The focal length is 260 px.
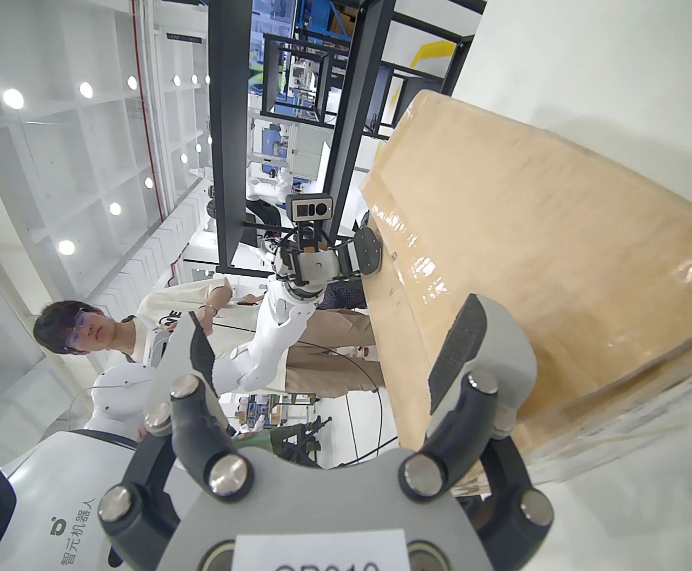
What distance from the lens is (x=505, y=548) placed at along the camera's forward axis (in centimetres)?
5.5

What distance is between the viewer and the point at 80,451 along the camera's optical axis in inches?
14.16

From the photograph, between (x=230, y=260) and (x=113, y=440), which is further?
(x=230, y=260)

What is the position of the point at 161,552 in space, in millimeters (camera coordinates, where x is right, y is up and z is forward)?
(-40, -60, 53)

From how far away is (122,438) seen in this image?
0.415 m

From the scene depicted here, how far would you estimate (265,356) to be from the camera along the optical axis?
1.909ft

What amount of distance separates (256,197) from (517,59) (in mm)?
1487

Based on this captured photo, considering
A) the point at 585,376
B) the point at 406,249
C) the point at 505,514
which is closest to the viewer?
the point at 505,514

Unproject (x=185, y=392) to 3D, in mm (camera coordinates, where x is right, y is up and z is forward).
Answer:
(-44, -31, 73)

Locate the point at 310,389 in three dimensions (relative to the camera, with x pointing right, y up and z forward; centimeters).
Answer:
(-10.4, -35.7, 88.0)

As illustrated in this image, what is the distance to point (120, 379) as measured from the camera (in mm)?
476

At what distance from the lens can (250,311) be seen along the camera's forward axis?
973mm

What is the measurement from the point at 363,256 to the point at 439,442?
273mm

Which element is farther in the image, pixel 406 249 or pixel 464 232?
pixel 406 249

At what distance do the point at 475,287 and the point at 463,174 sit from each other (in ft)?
0.261

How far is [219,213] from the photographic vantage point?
0.716 meters

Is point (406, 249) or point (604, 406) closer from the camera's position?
point (604, 406)

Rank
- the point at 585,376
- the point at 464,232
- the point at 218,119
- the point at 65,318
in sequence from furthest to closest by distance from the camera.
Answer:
the point at 65,318, the point at 218,119, the point at 464,232, the point at 585,376

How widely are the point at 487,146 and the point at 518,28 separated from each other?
376 mm

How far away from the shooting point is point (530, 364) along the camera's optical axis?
0.243ft

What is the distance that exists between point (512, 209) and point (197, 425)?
0.157m

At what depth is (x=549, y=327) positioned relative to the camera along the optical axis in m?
0.099

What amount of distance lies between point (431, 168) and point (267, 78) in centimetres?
143.4
